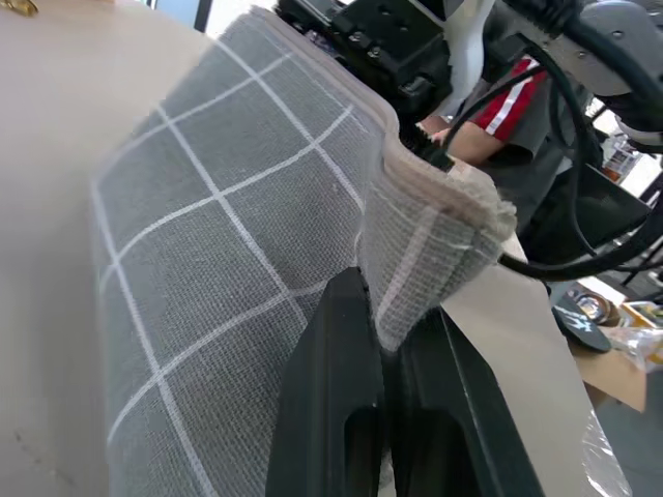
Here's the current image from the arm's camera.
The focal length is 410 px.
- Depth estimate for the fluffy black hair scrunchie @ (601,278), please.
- not in view
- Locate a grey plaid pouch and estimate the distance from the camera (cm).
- (238,258), 11.1 centimetres
